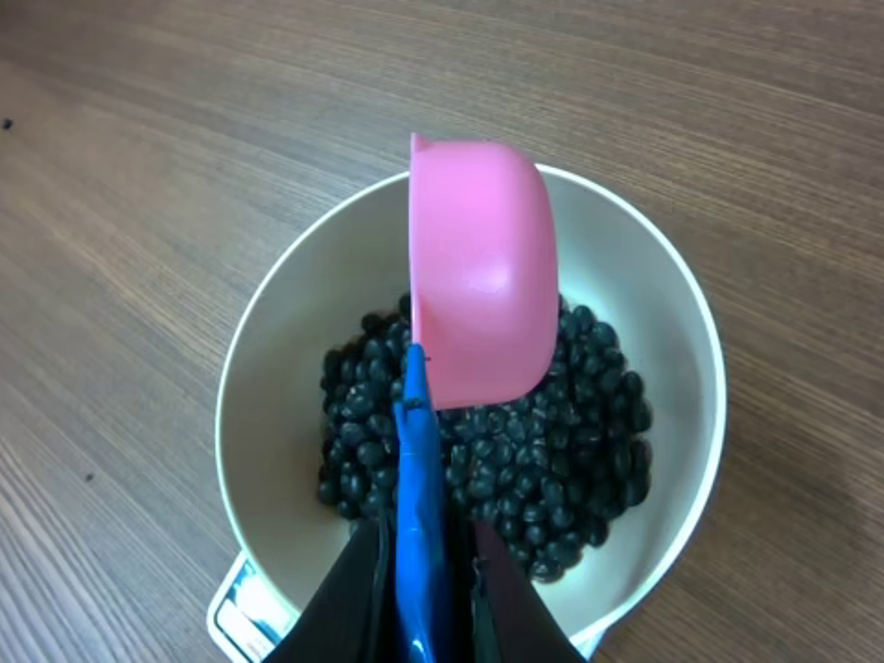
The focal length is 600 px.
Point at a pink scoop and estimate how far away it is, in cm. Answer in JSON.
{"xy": [479, 205], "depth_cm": 14.1}
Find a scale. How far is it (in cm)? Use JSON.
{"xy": [249, 619], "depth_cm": 27.4}
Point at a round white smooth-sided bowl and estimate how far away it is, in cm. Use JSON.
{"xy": [336, 279], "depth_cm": 24.7}
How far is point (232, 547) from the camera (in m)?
0.309
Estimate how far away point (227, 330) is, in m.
0.362
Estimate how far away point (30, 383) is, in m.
0.402
